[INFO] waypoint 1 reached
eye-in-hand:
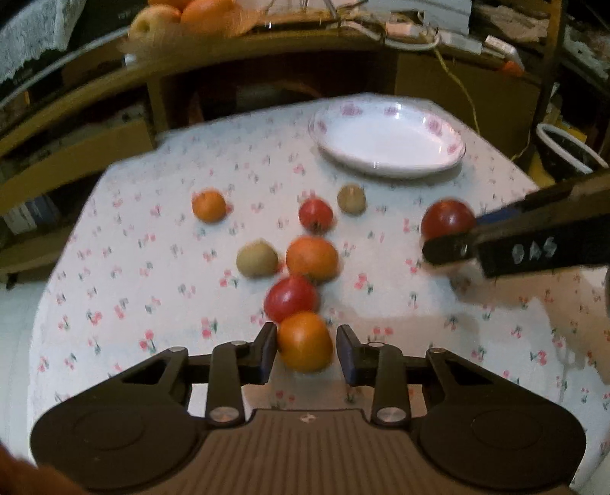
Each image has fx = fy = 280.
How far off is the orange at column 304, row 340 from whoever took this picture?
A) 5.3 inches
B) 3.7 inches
A) 5.3 inches

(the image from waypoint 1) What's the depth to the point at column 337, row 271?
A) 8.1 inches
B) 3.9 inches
A) 8.1 inches

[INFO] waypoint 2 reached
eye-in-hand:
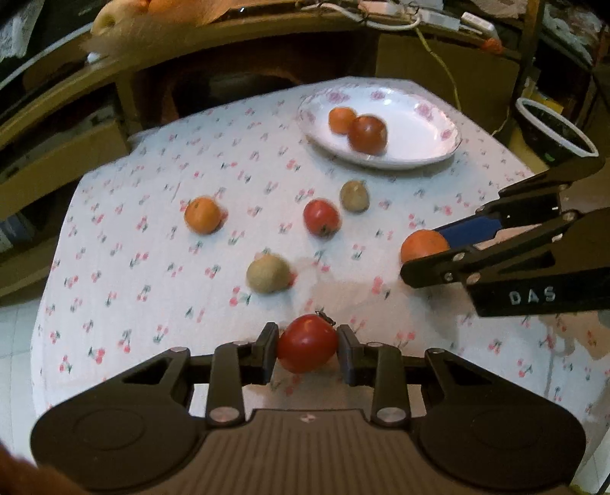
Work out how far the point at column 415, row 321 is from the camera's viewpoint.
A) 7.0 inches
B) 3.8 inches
A) 7.0 inches

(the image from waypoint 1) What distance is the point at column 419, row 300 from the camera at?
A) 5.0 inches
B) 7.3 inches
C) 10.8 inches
B) 7.3 inches

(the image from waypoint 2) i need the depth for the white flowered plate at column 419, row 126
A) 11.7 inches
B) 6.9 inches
A) 11.7 inches

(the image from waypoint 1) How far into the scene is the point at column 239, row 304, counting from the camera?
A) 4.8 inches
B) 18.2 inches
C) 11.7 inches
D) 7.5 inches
D) 7.5 inches

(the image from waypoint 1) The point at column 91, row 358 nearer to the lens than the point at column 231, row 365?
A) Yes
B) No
B) No

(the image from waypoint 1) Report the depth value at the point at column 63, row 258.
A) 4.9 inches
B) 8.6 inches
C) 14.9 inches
B) 8.6 inches

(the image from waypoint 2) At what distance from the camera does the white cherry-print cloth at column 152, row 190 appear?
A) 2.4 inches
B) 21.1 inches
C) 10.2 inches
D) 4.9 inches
C) 10.2 inches

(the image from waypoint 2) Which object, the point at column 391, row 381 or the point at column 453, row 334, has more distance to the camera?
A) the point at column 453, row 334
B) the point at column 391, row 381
A) the point at column 453, row 334

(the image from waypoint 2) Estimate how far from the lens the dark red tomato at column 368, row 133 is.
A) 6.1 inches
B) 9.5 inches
B) 9.5 inches

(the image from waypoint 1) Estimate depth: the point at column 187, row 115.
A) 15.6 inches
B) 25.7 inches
A) 15.6 inches

